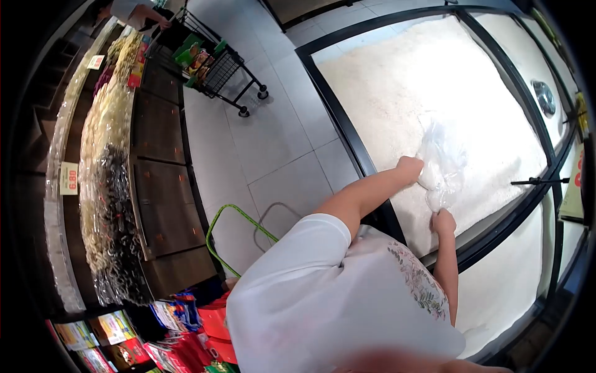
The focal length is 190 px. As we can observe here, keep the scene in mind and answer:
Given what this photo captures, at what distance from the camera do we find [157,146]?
1249 mm

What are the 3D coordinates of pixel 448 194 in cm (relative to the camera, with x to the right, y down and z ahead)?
(43.0, 3.8, 45.1)

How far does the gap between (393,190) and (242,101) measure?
1.525 meters

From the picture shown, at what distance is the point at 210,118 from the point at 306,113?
3.195ft

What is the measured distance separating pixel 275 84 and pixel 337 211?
4.858 ft

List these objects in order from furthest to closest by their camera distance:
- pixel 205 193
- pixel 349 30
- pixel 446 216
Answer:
pixel 205 193
pixel 349 30
pixel 446 216

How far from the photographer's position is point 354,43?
54.6 cm

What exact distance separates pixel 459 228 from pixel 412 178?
0.954ft

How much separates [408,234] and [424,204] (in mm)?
105

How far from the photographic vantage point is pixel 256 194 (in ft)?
4.735

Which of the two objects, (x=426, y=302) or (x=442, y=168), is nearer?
(x=426, y=302)

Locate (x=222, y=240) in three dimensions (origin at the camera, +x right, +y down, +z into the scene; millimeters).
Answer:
(-738, 529, 1566)

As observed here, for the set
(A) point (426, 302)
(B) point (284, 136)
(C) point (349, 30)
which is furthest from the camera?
(B) point (284, 136)

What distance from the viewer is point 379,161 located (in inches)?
22.13

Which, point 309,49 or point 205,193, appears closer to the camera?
point 309,49

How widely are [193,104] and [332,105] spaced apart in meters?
1.875

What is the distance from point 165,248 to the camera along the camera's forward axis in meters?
1.022

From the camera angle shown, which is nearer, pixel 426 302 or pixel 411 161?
pixel 426 302

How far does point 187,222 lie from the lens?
4.478 feet

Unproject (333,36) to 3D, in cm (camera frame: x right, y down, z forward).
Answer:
(9.7, -47.5, 48.9)

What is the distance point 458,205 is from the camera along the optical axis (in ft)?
1.537

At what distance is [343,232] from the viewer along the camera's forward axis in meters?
0.248

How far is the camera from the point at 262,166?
4.671 ft
